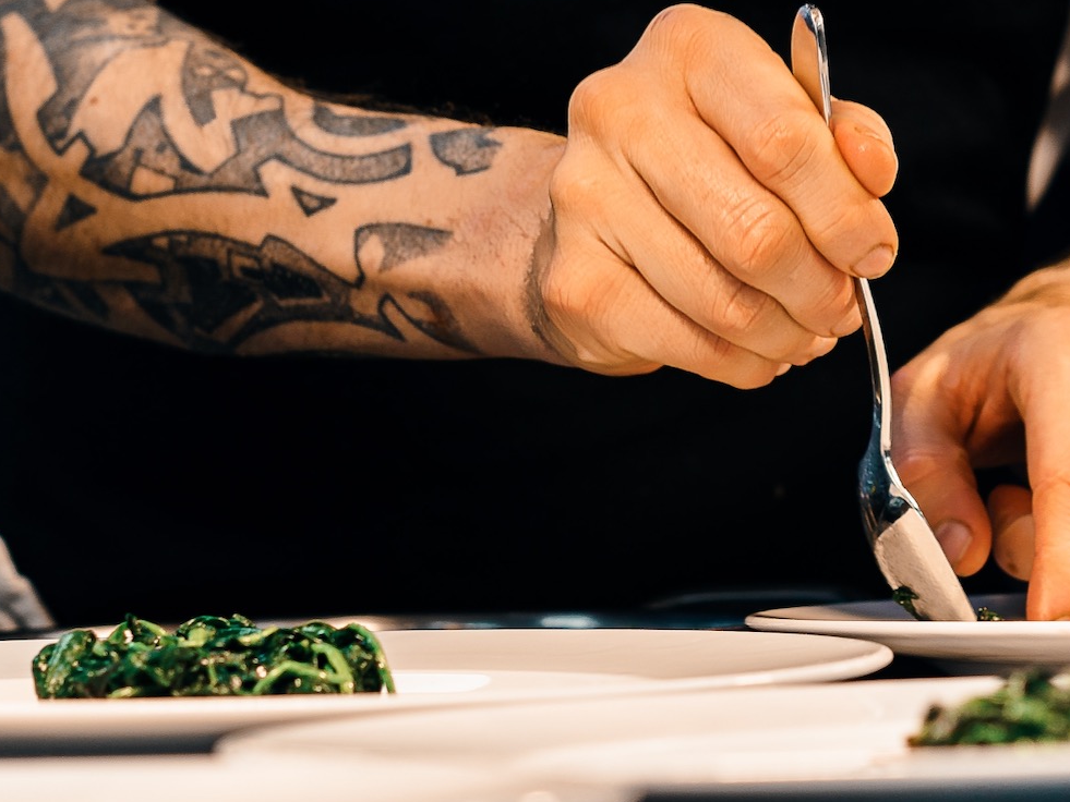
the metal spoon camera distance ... 0.857 m
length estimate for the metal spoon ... 0.185 m
